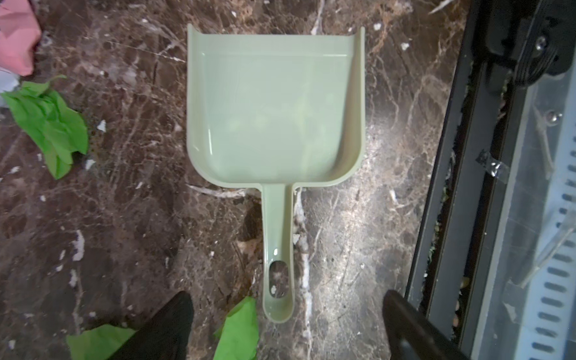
Prompt: How much distance lies between the pale green plastic dustpan located at (273, 106) and the spot at (488, 163), point to point? No need to be exact. Reply in plain English.
Response: 18 cm or so.

Prompt: am i right that the spot at (497, 27) is further from camera than the spot at (171, 339)
Response: yes

Prompt: Compute the depth of the pale green plastic dustpan located at (273, 106) in camera coordinates. No need to be exact. Reply in plain English.
Response: Looks like 17 cm.

